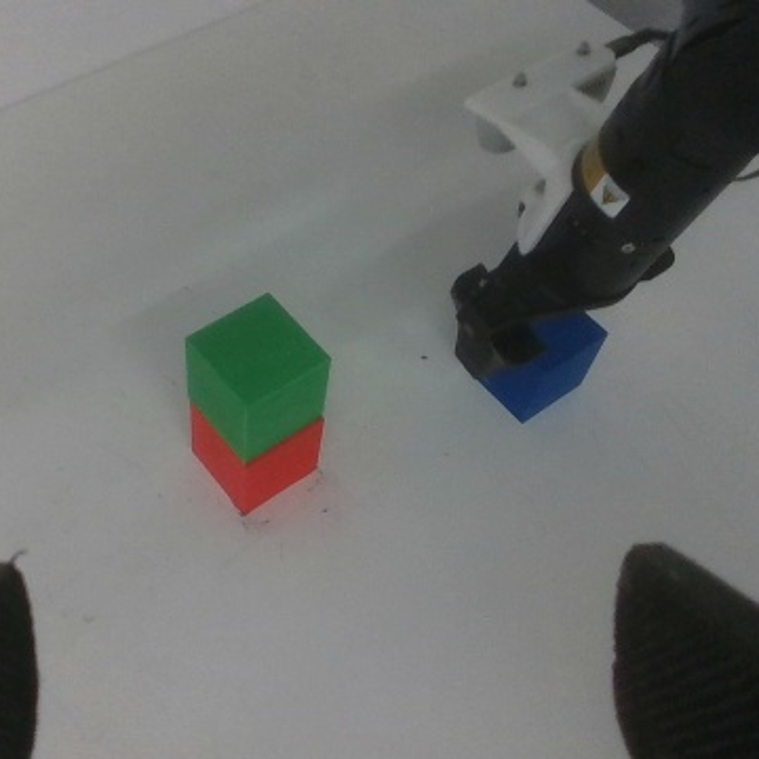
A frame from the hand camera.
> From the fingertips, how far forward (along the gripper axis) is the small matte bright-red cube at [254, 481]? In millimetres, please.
340
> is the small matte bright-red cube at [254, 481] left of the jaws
Yes.
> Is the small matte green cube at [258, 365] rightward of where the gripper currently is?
No.
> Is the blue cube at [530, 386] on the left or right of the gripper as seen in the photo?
right
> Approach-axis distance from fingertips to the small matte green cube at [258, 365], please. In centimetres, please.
31.7
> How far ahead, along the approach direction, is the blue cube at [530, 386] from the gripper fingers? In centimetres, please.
40.0
